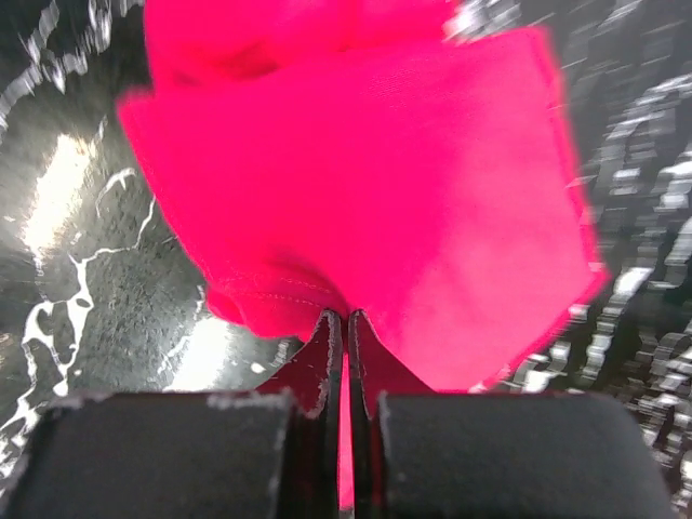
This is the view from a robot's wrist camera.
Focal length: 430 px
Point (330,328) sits 12.2 centimeters from the camera.
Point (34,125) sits 18.8 centimeters from the camera.
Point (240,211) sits 18.8 centimeters from the camera.
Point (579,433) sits 3.2 centimeters from the camera.
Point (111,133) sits 19.8 centimeters from the camera.
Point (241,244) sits 18.7 centimeters from the camera.
